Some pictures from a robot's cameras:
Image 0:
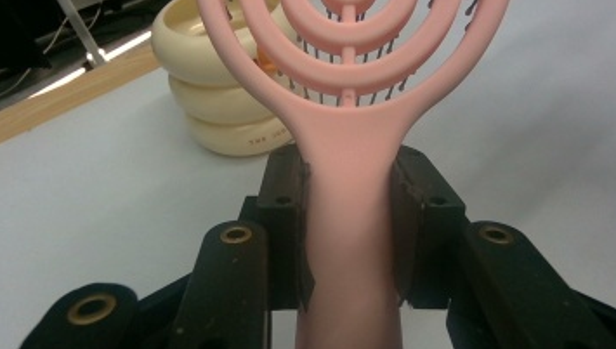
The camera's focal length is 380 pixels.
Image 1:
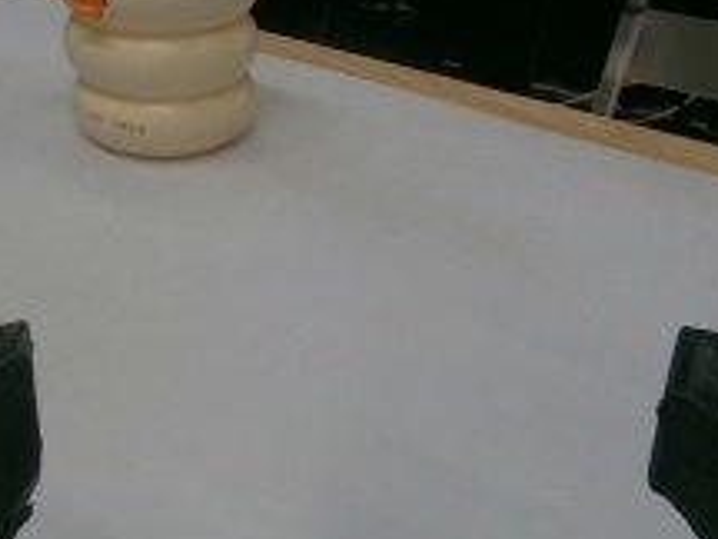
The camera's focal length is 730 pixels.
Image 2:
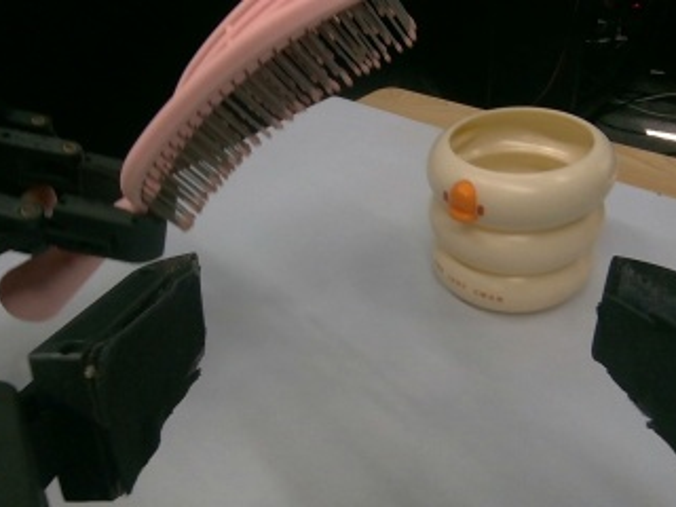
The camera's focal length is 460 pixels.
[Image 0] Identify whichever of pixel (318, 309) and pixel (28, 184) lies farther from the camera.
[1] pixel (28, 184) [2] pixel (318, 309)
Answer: [1] pixel (28, 184)
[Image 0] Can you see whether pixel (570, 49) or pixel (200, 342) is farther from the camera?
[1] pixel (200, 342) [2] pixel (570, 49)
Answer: [2] pixel (570, 49)
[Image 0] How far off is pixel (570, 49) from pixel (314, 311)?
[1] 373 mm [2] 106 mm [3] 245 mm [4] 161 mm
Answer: [1] 373 mm
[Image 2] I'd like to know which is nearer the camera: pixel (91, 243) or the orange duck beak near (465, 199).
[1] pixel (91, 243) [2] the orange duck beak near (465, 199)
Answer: [1] pixel (91, 243)
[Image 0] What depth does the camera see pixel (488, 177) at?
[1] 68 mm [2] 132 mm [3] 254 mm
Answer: [3] 254 mm
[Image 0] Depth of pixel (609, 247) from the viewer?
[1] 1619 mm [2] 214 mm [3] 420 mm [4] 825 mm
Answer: [2] 214 mm
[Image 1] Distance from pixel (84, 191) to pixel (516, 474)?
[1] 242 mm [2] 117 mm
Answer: [1] 242 mm
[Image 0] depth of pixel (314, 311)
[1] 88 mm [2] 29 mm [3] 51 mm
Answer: [1] 88 mm
